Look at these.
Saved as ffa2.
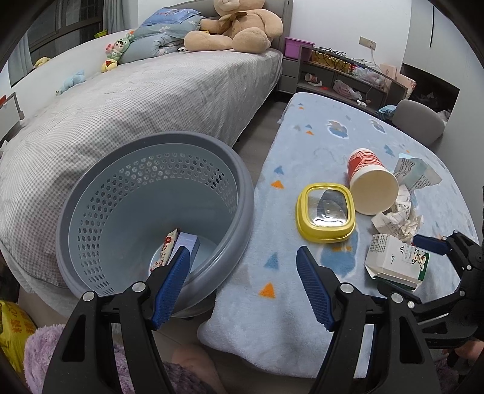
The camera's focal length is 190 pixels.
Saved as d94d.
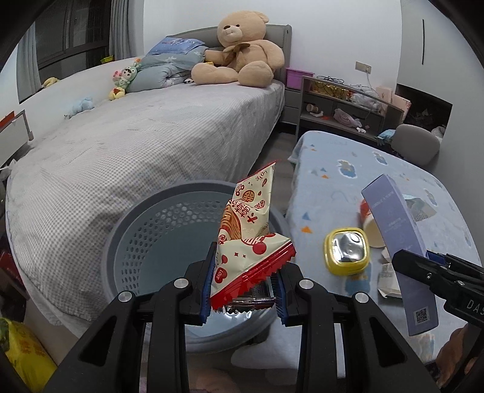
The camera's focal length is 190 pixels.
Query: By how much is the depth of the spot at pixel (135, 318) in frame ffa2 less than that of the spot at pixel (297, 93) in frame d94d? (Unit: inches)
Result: 49.4
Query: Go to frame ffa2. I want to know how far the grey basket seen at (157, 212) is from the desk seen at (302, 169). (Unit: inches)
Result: 11.4
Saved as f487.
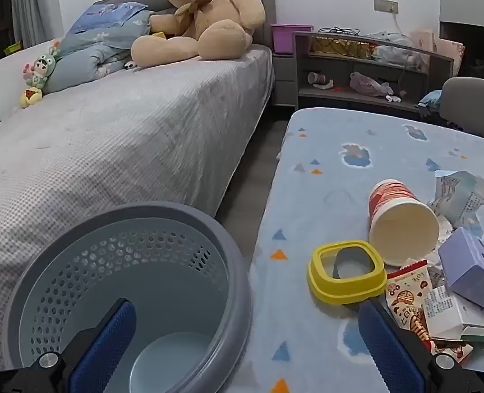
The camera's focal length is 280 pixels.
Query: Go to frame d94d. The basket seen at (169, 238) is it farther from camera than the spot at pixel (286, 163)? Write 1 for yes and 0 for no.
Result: 0
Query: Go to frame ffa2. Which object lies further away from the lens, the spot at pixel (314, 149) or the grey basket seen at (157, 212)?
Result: grey basket seen at (157, 212)
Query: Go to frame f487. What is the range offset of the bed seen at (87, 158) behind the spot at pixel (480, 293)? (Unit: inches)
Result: 9.5
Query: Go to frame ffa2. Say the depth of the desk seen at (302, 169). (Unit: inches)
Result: 10.2
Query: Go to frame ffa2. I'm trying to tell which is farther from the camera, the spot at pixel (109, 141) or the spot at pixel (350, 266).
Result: spot at pixel (109, 141)
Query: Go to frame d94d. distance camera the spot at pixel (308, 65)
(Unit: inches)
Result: 53.7
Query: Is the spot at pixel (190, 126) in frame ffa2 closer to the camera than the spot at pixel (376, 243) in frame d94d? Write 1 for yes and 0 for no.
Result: 0
